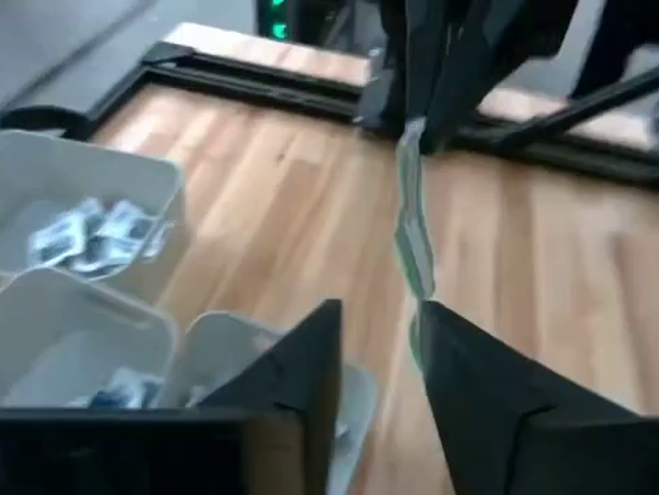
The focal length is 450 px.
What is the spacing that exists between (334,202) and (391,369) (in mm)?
207

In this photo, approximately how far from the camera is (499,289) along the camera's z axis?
450 millimetres

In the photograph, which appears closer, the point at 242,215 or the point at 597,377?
the point at 597,377

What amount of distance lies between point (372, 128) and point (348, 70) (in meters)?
0.15

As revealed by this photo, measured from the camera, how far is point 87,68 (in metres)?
2.22

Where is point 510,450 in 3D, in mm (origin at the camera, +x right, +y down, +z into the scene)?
(25, 28, 61)

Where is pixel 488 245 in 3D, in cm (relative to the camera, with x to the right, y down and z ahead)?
(17.6, -0.2, 48.8)

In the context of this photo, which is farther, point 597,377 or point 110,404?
point 597,377

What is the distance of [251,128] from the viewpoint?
58.9 centimetres

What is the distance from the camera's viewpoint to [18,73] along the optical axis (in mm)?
2151

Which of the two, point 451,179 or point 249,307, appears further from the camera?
point 451,179

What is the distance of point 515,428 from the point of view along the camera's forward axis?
0.06m

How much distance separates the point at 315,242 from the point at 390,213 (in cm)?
9.8

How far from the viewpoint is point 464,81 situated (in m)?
0.14

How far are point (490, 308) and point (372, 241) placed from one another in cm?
13.9

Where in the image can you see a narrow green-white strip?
(412, 235)

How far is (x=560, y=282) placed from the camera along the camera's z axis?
46.1 centimetres

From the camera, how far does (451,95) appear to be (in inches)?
5.59
